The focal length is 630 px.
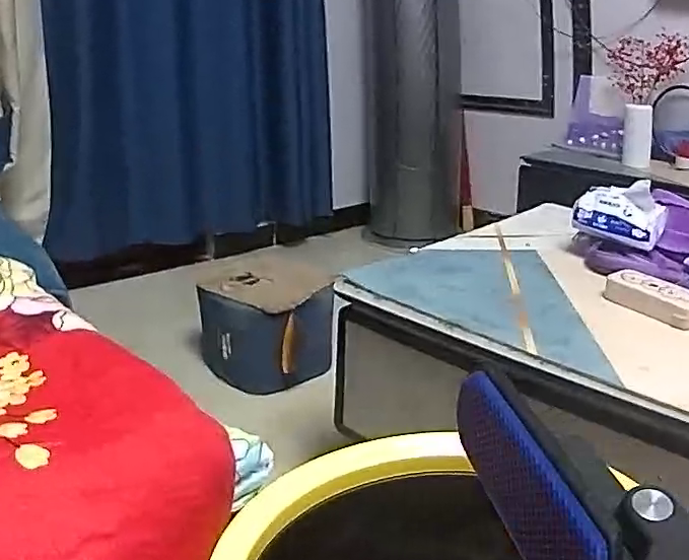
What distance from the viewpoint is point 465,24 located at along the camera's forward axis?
2.474 m

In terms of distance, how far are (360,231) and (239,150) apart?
69.9cm

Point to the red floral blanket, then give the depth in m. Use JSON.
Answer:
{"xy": [25, 531], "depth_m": 0.233}

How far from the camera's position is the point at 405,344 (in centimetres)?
88.6

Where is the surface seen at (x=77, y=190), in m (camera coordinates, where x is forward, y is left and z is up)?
(1.906, 0.876, 0.289)

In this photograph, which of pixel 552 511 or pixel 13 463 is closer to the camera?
pixel 552 511

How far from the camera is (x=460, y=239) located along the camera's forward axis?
3.818 ft

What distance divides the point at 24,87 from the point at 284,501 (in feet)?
5.603

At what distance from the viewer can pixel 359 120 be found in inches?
103.33

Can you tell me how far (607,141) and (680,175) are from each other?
37.3 cm

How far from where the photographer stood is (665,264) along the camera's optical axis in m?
0.921

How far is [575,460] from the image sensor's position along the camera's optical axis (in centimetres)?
9.5

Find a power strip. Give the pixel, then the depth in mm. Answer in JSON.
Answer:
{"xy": [651, 299], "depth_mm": 809}

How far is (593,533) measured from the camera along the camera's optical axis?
79 millimetres

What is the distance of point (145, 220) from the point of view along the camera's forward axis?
6.897 ft

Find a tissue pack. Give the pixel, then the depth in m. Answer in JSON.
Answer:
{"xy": [616, 218], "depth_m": 0.980}

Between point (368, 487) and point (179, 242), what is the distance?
1933 millimetres

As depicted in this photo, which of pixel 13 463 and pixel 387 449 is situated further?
pixel 387 449

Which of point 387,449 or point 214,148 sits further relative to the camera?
point 214,148

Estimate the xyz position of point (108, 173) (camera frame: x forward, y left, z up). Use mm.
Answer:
(1964, 791, 352)
